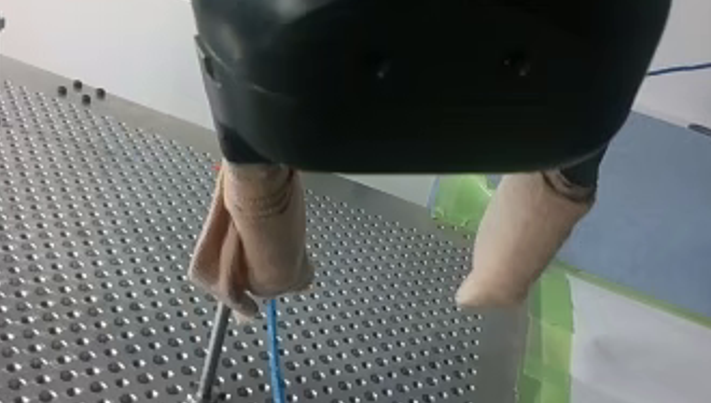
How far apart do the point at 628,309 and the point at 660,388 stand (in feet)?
0.408

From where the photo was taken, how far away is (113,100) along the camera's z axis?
2.541ft

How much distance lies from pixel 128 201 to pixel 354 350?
25.1cm

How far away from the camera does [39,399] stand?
14.97 inches

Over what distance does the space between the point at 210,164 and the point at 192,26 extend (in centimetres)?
60.4

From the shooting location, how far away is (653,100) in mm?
1241

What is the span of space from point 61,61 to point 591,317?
110.3 centimetres

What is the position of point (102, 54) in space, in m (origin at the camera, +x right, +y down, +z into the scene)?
(-0.483, -0.279, 1.270)

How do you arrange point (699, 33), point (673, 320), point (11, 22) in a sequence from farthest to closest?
1. point (11, 22)
2. point (699, 33)
3. point (673, 320)

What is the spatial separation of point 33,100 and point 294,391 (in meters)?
0.478

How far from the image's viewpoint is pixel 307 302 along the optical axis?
0.528 m

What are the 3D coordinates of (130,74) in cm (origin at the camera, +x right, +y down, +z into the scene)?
(-43.1, -24.3, 127.3)

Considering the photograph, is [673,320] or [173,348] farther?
[673,320]

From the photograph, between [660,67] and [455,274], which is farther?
[660,67]

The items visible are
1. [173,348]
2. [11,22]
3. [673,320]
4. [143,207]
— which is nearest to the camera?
[173,348]

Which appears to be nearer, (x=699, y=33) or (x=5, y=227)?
(x=5, y=227)

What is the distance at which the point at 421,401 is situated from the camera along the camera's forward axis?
462 mm

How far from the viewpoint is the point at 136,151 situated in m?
0.678

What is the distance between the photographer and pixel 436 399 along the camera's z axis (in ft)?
1.533

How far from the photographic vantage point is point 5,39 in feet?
4.253

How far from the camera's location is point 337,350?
1.595 feet

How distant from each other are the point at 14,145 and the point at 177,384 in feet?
1.113

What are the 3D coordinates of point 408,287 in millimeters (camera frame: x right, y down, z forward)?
(48, 79, 592)
